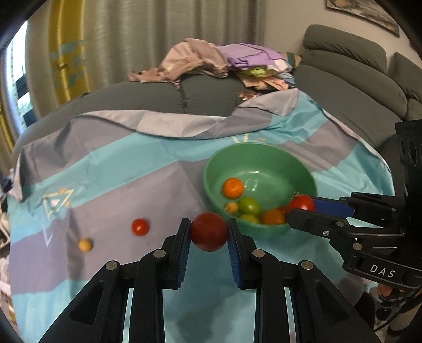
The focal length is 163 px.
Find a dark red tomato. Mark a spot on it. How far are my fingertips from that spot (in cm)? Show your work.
Where the fingertips would meet: pixel (209, 223), depth ≈ 13.1 cm
Dark red tomato: pixel (209, 232), depth ≈ 10.1 cm
Ahead = object depth - fingertip depth = 10.1 - 13.1 = -3.0 cm
Right of the fingertips ≈ 0.0 cm
Down from the fingertips ≈ -0.2 cm
Total distance = √(ahead² + right² + down²) = √((-3.0)² + 0.0² + (-0.2)²) = 3.0 cm
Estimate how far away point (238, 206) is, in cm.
28.8
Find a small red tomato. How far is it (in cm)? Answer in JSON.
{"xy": [140, 226], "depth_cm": 25.2}
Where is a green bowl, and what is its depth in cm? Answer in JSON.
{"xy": [264, 155], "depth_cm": 34.3}
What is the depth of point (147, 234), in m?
0.26
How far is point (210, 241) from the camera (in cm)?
10.0
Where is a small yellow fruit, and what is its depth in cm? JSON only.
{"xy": [85, 244], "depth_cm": 21.8}
